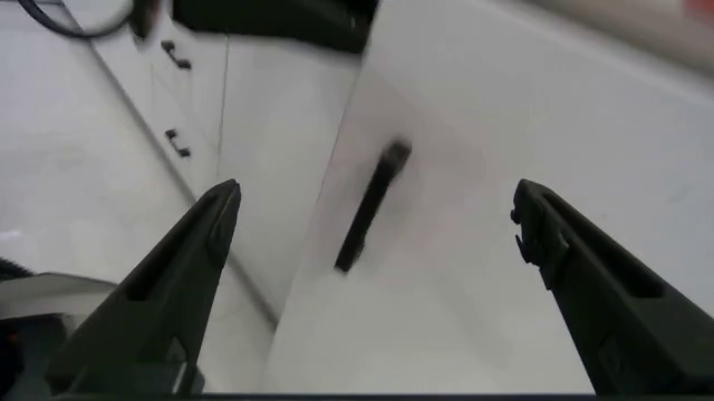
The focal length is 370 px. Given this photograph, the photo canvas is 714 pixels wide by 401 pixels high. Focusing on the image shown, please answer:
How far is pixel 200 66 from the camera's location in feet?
2.362

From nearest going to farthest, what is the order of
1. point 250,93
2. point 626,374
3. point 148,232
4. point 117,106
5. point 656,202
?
1. point 626,374
2. point 656,202
3. point 250,93
4. point 148,232
5. point 117,106

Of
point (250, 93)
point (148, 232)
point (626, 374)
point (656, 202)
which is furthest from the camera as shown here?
point (148, 232)

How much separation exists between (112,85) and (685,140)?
1570mm

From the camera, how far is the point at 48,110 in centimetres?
113.6

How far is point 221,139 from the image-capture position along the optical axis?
75.1 centimetres

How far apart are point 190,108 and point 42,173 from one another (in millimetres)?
494

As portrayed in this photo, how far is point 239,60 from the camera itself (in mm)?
603

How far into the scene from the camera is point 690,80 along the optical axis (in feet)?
0.634

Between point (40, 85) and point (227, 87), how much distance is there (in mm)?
1013

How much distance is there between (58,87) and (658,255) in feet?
5.317

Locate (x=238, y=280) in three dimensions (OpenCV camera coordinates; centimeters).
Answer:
(-27.2, 18.5, 85.5)

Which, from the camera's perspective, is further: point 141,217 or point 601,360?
point 141,217

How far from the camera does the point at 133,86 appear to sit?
3.691 feet

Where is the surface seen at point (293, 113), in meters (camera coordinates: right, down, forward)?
(-0.086, -0.127, 0.520)

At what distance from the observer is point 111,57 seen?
3.995ft

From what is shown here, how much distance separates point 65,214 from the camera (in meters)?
0.886

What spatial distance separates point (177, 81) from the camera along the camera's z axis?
82.6 cm

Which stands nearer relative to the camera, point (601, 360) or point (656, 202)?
point (601, 360)

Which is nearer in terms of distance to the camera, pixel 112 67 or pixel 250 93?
pixel 250 93

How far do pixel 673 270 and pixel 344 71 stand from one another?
348 millimetres

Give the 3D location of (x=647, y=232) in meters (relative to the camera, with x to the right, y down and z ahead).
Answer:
(0.188, 0.019, 0.229)

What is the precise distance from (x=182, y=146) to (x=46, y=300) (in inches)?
20.02
